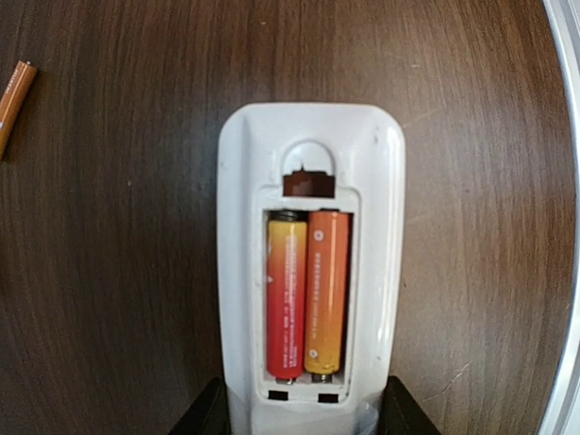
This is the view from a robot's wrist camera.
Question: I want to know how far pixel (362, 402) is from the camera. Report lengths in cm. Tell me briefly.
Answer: The depth of pixel (362, 402) is 7.7 centimeters.

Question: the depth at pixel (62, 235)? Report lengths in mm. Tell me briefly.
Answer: The distance from the camera to pixel (62, 235) is 99 millimeters.

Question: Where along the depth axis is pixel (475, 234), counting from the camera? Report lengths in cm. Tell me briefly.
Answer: The distance between the lens and pixel (475, 234) is 9.3 centimeters.

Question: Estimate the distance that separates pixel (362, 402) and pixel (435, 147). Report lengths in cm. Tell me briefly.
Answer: The estimated distance from pixel (435, 147) to pixel (362, 402) is 8.0 centimeters.

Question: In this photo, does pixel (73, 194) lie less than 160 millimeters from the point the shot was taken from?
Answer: Yep.

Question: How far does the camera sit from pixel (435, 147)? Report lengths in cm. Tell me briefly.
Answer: Pixel (435, 147) has a depth from the camera of 9.3 centimeters.

